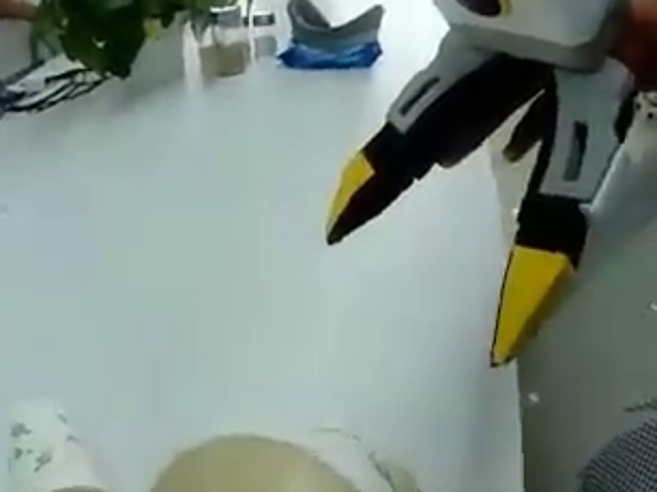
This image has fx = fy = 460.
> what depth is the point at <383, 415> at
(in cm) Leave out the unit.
28.0
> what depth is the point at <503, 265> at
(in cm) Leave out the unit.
38.0
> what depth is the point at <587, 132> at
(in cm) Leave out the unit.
15.8
